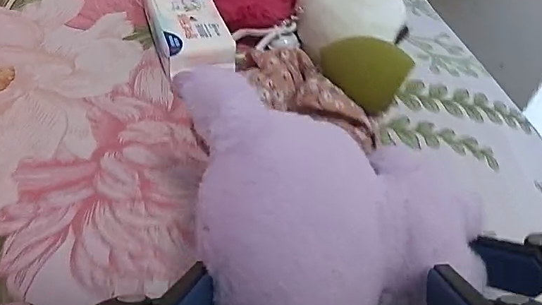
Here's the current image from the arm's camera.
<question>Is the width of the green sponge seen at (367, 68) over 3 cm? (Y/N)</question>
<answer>Y.</answer>
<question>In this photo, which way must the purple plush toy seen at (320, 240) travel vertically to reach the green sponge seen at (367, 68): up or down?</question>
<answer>Up.</answer>
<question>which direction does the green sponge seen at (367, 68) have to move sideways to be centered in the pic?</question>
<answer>Left.</answer>
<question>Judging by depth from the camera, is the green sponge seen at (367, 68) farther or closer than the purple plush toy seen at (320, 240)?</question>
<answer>Farther.</answer>
